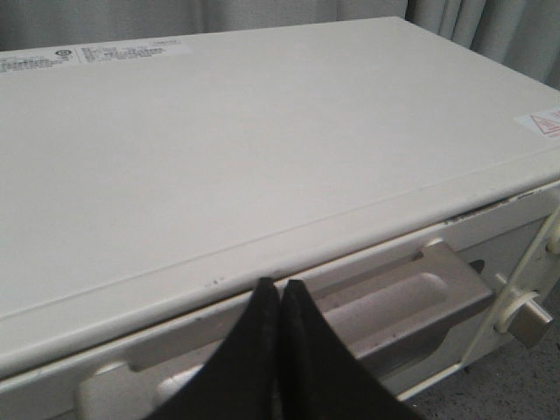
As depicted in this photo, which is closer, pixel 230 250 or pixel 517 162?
pixel 230 250

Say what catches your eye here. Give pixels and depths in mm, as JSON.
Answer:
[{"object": "door handle", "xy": [394, 306], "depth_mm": 140}]

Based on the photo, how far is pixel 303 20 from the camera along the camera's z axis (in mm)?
397

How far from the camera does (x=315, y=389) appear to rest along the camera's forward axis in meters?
0.07

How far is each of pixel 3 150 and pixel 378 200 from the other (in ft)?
0.47

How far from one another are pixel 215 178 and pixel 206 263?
43 millimetres

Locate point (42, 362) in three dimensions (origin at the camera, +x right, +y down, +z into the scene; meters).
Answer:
(-0.057, 0.041, 0.105)

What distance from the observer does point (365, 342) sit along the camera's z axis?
12.9 cm

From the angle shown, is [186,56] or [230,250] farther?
[186,56]

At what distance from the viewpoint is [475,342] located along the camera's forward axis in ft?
0.90

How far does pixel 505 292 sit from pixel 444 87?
0.391ft

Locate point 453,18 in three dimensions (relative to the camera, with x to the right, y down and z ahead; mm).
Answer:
(197, -197, 495)

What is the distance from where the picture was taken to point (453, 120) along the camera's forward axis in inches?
8.14

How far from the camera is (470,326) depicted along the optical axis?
0.856ft

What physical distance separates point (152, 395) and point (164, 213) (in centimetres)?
5.6

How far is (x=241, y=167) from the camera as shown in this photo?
6.59 inches

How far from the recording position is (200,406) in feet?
0.20
